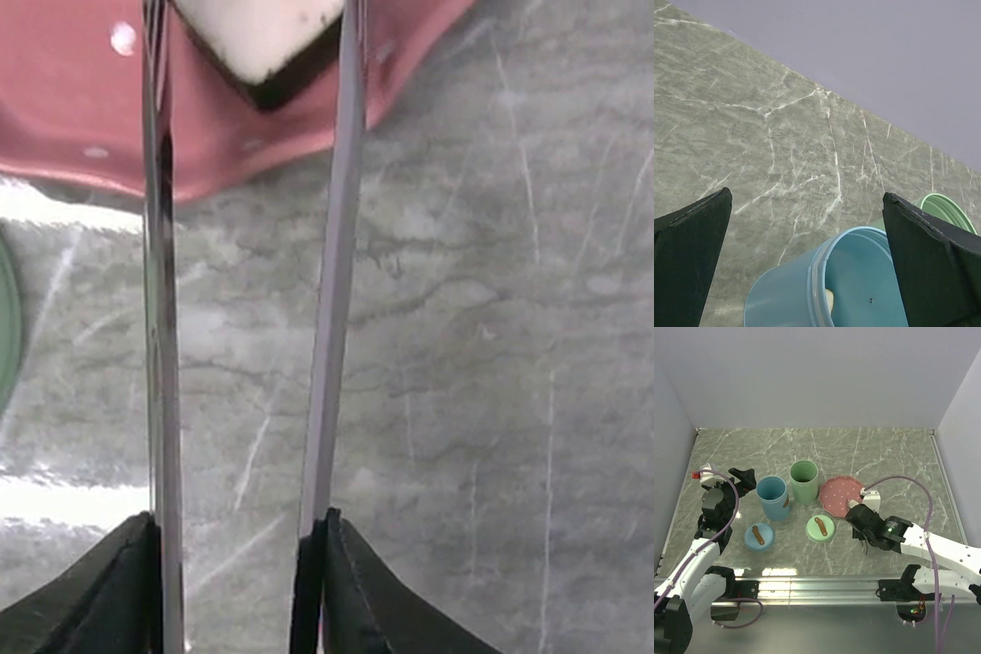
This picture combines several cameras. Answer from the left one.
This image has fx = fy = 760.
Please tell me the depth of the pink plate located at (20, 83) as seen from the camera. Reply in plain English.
8.3 inches, roughly.
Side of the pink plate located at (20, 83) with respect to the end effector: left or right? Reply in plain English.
Confirmed: left.
